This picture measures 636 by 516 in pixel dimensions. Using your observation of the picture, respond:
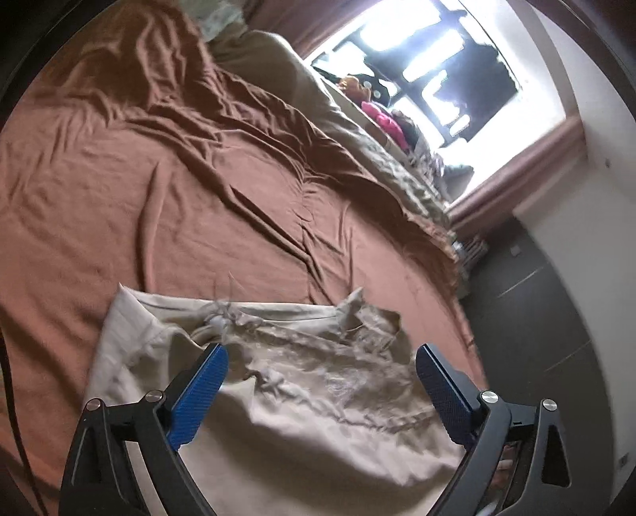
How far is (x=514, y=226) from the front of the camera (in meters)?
1.54

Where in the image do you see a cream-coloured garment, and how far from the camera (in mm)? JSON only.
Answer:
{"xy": [302, 401], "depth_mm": 212}

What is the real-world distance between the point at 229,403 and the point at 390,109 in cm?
225.9

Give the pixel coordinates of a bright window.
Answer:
(429, 48)

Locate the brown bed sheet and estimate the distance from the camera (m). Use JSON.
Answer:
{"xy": [167, 191], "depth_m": 0.250}

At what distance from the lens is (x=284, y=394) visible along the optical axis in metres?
0.20

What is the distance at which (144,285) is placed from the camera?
0.18 metres

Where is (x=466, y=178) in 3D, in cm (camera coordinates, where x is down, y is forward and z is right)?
(-83.7, 171.6, 128.6)

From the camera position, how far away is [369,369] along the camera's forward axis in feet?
0.99

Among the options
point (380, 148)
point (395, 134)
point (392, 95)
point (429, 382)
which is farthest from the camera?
point (392, 95)

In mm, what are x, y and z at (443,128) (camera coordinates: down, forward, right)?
(-1420, 1827, 1220)

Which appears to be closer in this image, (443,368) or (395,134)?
(443,368)

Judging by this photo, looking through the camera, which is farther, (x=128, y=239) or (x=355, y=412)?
(x=355, y=412)

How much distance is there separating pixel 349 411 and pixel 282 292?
0.547ft

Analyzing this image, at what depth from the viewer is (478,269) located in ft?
5.58

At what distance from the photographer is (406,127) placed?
140.5cm

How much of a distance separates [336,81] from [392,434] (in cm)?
191.6

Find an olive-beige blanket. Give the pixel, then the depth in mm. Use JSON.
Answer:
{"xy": [358, 131], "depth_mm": 881}

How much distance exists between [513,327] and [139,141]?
2.05 metres

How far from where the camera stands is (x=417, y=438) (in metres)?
0.28

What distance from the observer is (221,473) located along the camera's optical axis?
13.1 cm
